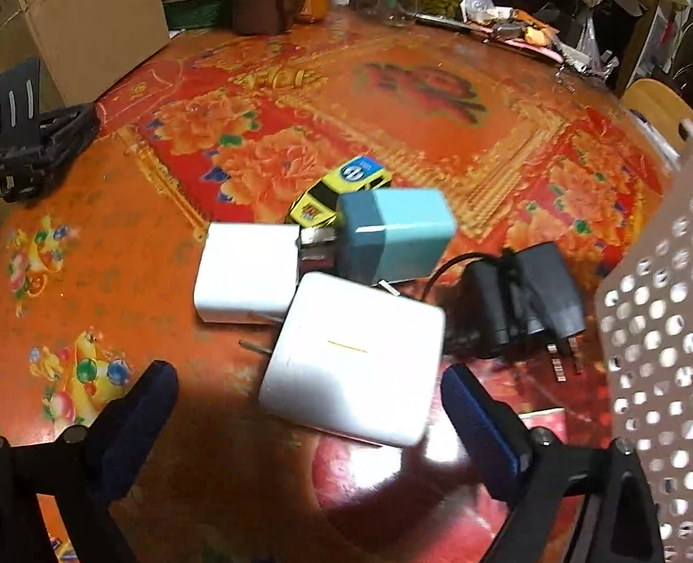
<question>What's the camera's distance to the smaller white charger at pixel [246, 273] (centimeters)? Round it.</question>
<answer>It's roughly 13 cm from the lens.</answer>
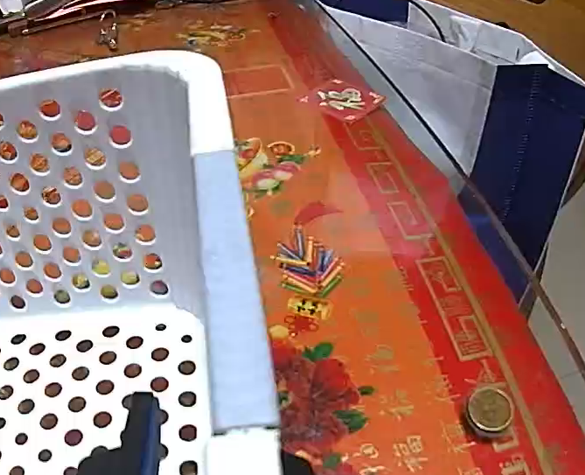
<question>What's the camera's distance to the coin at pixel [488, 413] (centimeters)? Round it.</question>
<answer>It's roughly 21 cm from the lens.</answer>
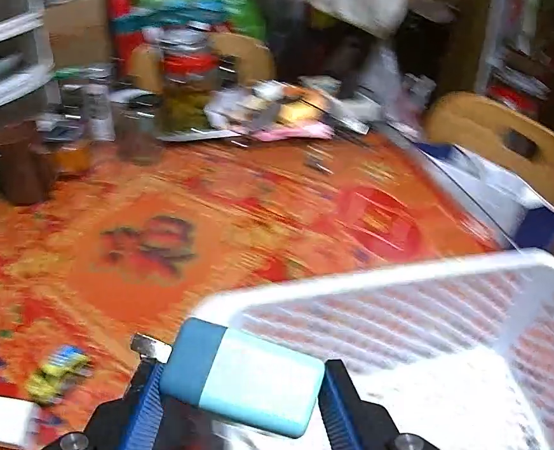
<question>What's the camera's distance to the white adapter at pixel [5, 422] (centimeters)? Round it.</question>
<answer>It's roughly 23 cm from the lens.</answer>
